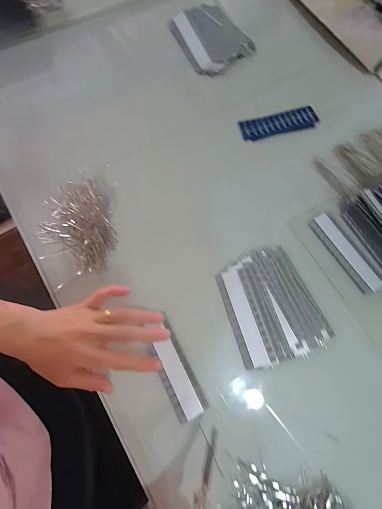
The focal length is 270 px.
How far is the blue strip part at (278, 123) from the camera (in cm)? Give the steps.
Opposite edges: (240, 133), (316, 115)
Real span ≈ 13.1 cm
Apparent span = √((316 − 240)² + (133 − 115)²) = 78 px
Depth = focal length × real span / apparent span = 270 × 13.1 / 78 = 45.3 cm
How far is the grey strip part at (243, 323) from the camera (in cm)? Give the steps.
Opposite edges: (228, 268), (262, 367)
Real span ≈ 13.3 cm
Apparent span = √((262 − 228)² + (367 − 268)²) = 105 px
Depth = focal length × real span / apparent span = 270 × 13.3 / 105 = 34.2 cm
